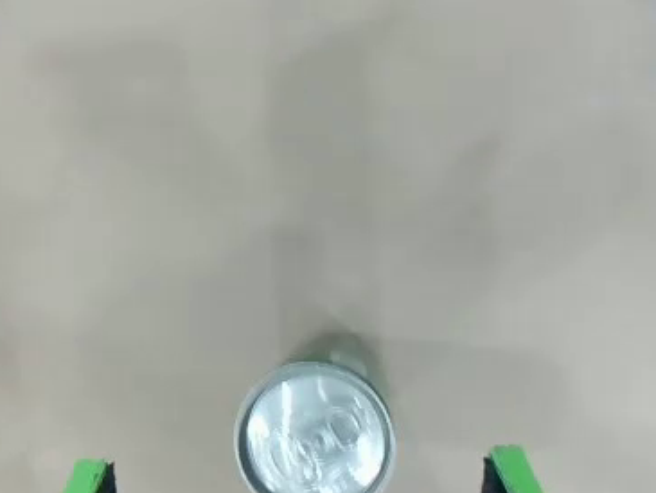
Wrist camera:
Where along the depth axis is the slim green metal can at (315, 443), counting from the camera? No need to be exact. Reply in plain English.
The camera is separated from the slim green metal can at (315, 443) by 8 inches.

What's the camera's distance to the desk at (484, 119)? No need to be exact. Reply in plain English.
Along the camera's viewing axis, the desk at (484, 119) is 13 inches out.

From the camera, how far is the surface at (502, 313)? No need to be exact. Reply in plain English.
The surface at (502, 313) has a depth from the camera of 13 inches.

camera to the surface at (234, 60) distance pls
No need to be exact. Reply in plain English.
The surface at (234, 60) appears at a camera distance of 14 inches.

